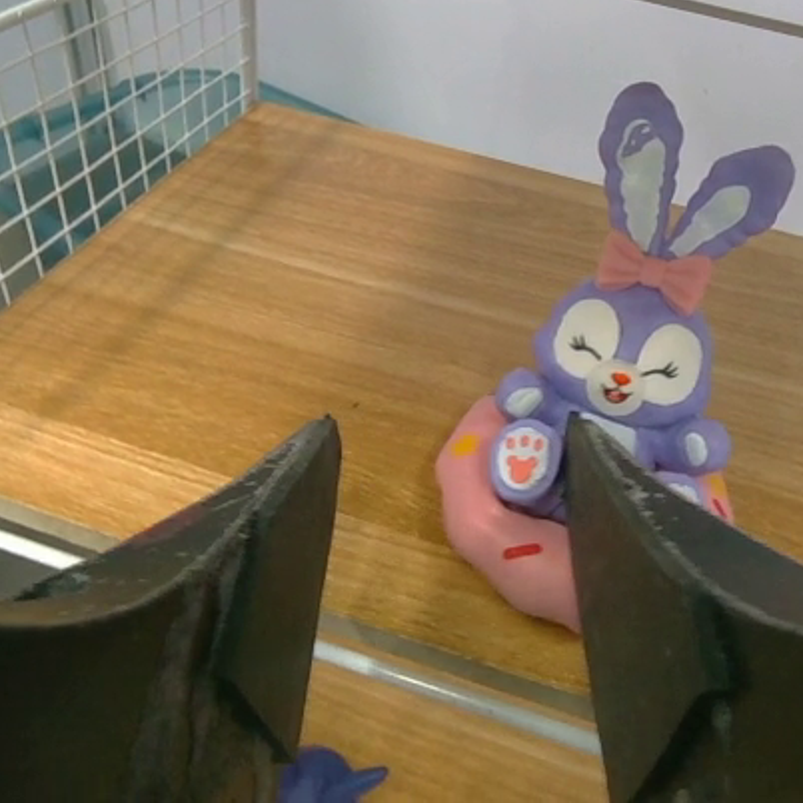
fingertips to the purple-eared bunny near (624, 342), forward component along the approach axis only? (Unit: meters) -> approximately 0.017 m
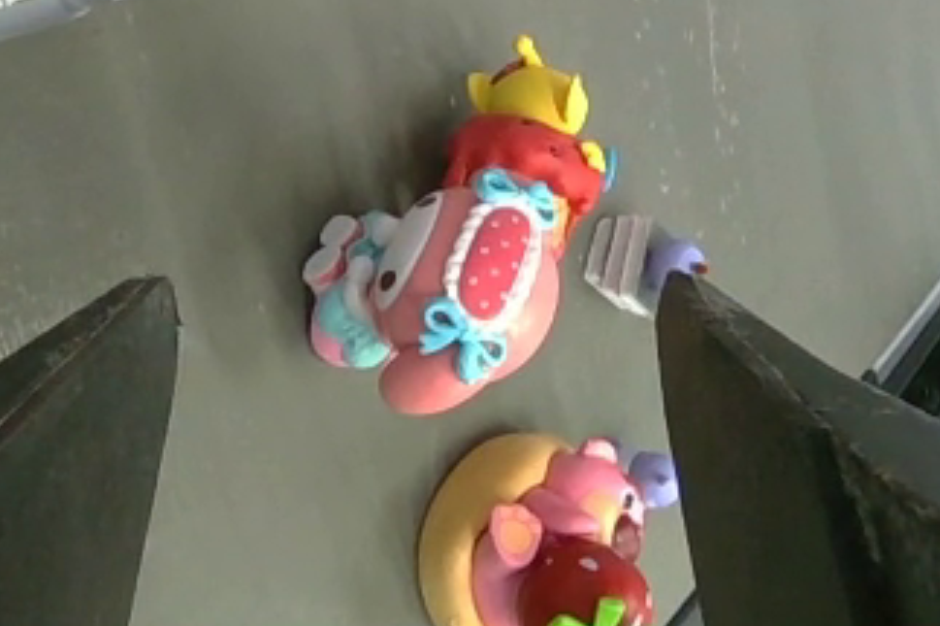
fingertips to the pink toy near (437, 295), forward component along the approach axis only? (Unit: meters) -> approximately 0.043 m
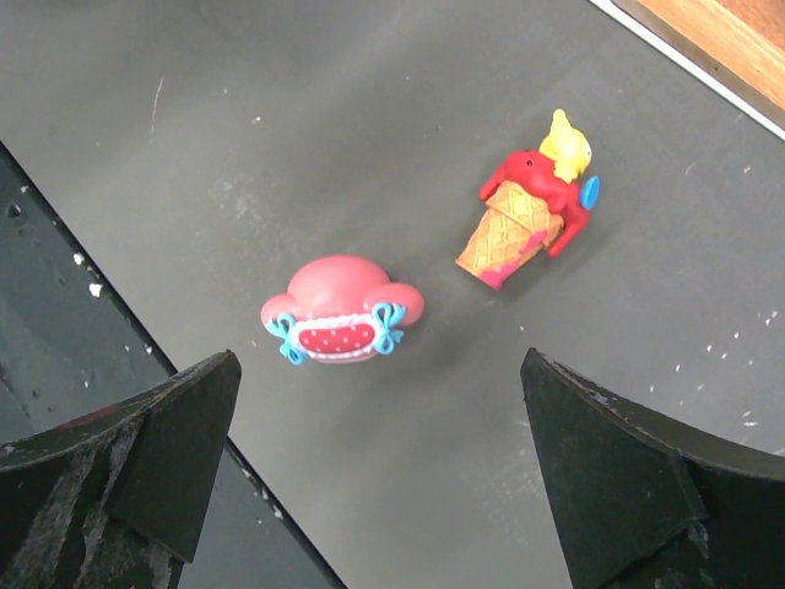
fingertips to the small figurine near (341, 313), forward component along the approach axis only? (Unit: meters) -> approximately 0.019 m
